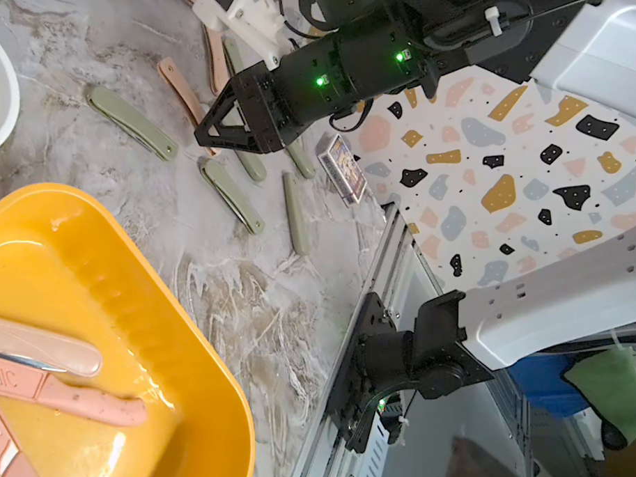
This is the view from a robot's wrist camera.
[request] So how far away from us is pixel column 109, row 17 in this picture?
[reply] ~15.9 in
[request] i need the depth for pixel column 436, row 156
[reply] ~31.1 in
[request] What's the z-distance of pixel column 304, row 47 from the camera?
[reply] ~14.2 in
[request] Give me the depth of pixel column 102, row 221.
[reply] ~11.1 in
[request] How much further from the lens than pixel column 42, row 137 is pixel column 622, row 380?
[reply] ~26.8 in
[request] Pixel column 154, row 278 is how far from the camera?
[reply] ~11.9 in
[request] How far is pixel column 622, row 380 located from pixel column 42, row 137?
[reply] ~41.0 in
